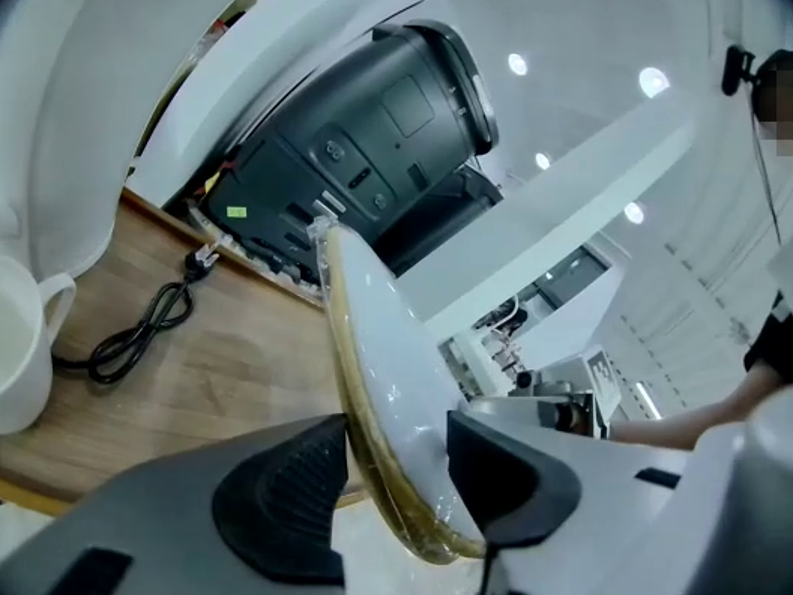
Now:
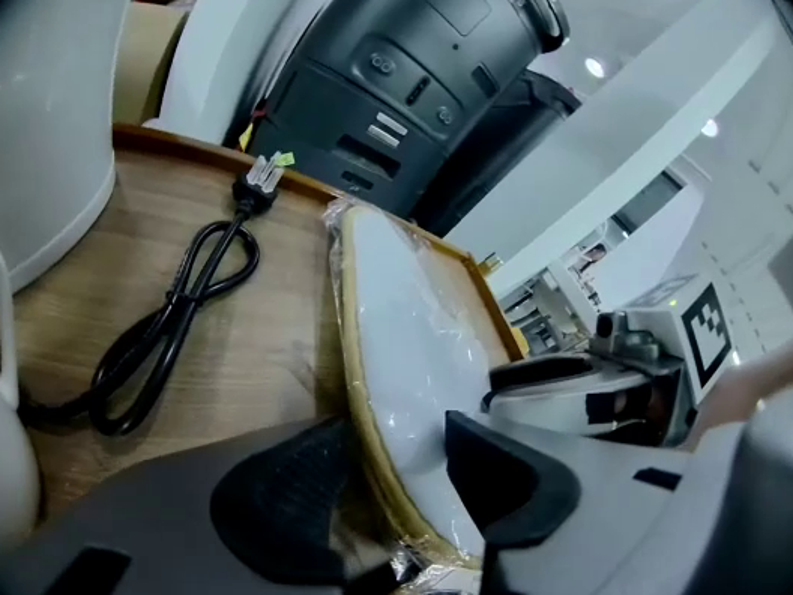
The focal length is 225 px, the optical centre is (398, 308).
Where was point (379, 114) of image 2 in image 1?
[324, 192]
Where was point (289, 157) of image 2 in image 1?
[242, 210]
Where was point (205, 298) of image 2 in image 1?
[160, 327]
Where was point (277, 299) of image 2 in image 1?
[199, 336]
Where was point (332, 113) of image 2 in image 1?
[286, 183]
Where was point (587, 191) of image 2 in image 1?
[485, 276]
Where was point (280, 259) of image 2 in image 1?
[206, 311]
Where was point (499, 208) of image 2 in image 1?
[414, 283]
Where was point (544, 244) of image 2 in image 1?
[447, 317]
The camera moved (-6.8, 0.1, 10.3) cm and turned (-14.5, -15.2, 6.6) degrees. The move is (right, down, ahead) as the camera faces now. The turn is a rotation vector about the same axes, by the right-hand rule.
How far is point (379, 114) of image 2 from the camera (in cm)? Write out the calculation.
In image 1: (324, 192)
Lens distortion: too large to triangulate
Depth ≈ 47.3 cm
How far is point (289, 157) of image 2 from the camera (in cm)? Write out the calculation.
In image 1: (242, 210)
Lens distortion: too large to triangulate
Depth ≈ 49.9 cm
